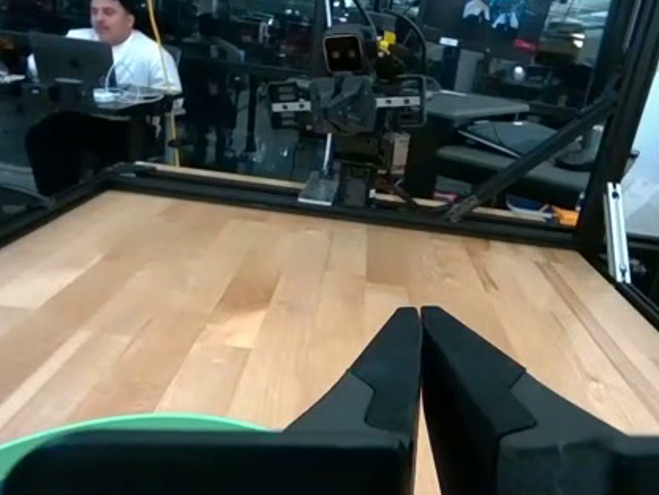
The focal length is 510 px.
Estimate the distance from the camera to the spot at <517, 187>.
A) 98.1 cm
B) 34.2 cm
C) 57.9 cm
A)
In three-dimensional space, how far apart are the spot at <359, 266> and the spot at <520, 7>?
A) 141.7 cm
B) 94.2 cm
B)
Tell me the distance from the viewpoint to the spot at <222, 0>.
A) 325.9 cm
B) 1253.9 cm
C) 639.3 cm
A)
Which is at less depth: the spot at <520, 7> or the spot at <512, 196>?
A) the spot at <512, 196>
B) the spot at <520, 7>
A)
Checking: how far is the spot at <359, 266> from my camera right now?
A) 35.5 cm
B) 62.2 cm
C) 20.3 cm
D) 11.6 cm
B)
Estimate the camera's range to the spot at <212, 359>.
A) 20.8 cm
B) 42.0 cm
B)
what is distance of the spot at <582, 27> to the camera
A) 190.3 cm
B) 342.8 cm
B)
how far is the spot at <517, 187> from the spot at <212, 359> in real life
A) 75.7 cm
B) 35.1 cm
A)
